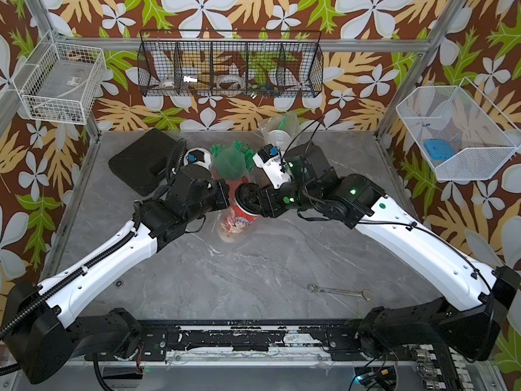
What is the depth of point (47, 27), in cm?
89.2
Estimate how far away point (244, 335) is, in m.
0.778
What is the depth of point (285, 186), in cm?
61.7
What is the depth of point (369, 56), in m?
0.998
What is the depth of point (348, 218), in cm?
49.7
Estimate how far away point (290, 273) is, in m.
0.876
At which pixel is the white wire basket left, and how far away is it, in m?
(59, 81), 0.868 m
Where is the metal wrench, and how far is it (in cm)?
(311, 287), 84.9 cm
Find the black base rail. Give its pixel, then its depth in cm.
(166, 340), 75.9 cm
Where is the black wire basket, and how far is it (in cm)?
(271, 62), 98.3 cm
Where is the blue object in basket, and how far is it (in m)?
(441, 150), 0.820 m
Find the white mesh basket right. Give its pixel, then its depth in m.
(483, 139), 0.770 m
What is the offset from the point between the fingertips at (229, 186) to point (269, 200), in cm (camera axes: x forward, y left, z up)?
-16.0, -7.9, -1.6
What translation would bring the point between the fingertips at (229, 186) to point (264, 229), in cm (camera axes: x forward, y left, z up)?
18.7, -11.7, -15.4
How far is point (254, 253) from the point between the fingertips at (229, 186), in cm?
27.0
